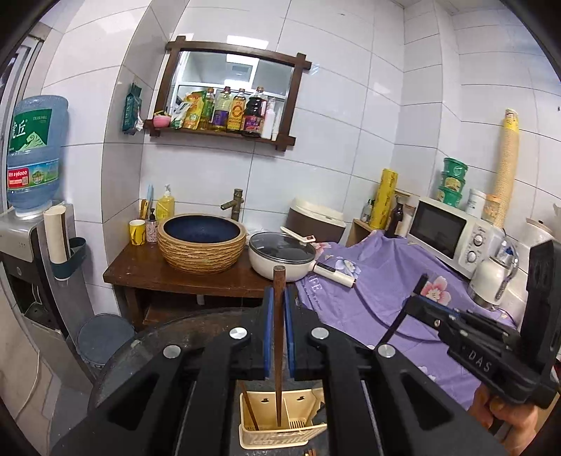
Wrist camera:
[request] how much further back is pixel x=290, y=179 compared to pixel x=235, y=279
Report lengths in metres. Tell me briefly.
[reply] Relative to pixel x=235, y=279, pixel x=290, y=179 is further back by 0.329 m.
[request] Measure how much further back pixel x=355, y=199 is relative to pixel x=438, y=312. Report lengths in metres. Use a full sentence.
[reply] The depth of pixel x=355, y=199 minus the depth of pixel x=438, y=312 comes out to 1.171 m.
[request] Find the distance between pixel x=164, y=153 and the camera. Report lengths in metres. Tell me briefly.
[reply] The camera is separated from pixel x=164, y=153 by 0.939 m.
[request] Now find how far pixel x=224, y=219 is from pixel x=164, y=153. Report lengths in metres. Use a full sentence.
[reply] The vector from pixel x=164, y=153 to pixel x=224, y=219 has a length of 0.482 m.
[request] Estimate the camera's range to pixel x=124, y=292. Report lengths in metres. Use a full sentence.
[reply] From where the picture was taken, pixel x=124, y=292 is about 0.783 m away.
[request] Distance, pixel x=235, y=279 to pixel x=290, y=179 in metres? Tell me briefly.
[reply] The distance from pixel x=235, y=279 to pixel x=290, y=179 is 0.631 m.
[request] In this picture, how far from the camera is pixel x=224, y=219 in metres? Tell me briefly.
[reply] The camera depth at pixel x=224, y=219 is 1.031 m.
